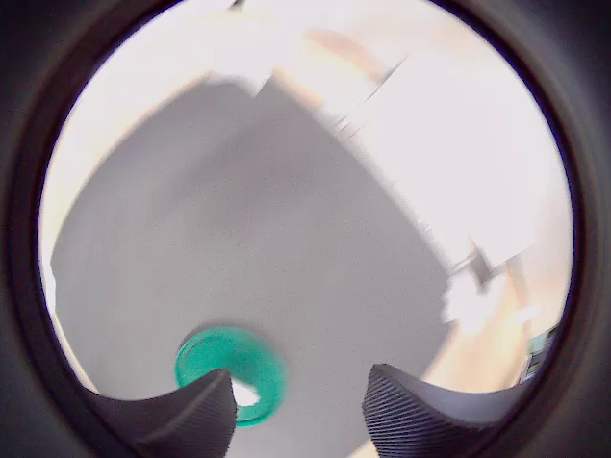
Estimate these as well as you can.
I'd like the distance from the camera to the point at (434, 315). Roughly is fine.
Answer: 231 millimeters
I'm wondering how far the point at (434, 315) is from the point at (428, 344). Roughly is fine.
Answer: 32 millimeters
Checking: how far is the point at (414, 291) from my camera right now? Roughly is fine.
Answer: 230 millimeters
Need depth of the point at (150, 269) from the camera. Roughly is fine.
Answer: 167 millimeters
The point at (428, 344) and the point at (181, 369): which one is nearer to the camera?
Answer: The point at (181, 369)
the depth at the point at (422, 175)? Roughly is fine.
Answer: 283 millimeters
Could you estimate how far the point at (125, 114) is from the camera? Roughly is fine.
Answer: 185 millimeters
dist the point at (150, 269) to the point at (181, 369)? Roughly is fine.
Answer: 80 millimeters
